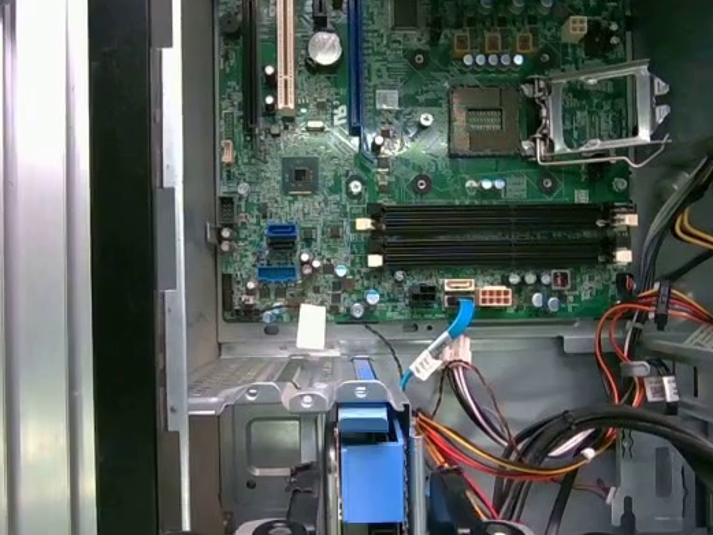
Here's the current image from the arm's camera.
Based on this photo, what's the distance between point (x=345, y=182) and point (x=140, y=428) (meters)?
0.197 m.
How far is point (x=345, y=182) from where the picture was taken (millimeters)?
320 mm.
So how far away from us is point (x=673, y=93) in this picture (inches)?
11.6 in.
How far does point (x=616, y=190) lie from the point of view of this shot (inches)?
12.8 in.
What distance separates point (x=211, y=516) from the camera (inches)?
11.5 in.
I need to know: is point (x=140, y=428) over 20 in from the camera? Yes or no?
No.
